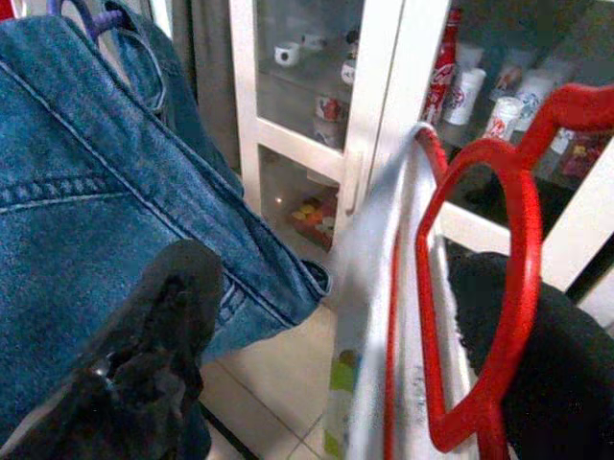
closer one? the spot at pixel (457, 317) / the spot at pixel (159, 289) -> spot at pixel (159, 289)
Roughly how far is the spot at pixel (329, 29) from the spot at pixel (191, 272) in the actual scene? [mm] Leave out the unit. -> 899
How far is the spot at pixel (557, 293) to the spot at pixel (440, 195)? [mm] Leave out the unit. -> 48
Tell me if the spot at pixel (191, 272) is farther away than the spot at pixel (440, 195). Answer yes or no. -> No
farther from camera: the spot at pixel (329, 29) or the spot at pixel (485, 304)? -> spot at pixel (329, 29)
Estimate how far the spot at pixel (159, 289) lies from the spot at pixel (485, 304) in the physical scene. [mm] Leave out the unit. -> 68
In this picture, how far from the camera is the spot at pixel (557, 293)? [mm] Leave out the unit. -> 71
